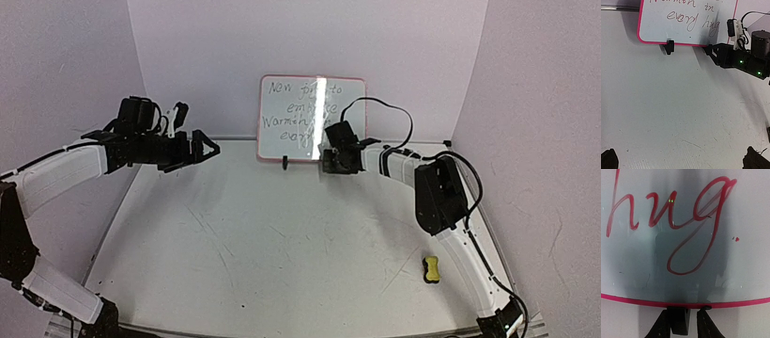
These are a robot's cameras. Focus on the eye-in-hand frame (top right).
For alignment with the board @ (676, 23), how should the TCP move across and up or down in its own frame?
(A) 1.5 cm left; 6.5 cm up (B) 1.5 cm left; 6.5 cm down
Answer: (A) 1.5 cm left; 6.5 cm up
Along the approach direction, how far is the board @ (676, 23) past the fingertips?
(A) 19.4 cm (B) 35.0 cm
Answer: (B) 35.0 cm
